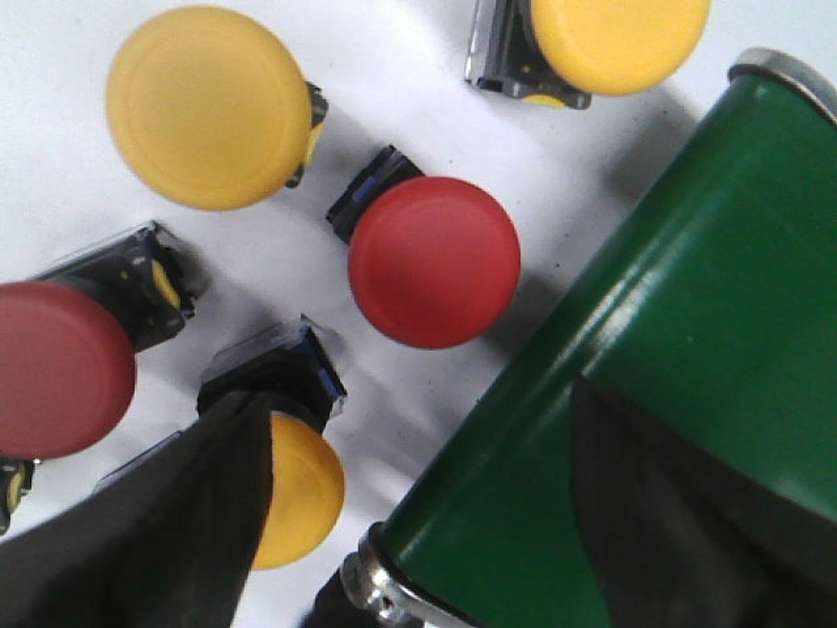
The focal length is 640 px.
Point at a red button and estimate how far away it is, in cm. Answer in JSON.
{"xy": [434, 262], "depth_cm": 13.7}
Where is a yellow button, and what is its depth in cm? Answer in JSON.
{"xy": [207, 106], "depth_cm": 12.3}
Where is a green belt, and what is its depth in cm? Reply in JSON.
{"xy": [667, 329], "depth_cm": 15.7}
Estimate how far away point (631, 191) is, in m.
0.219
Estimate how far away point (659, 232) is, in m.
0.153
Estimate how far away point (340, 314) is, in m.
0.215
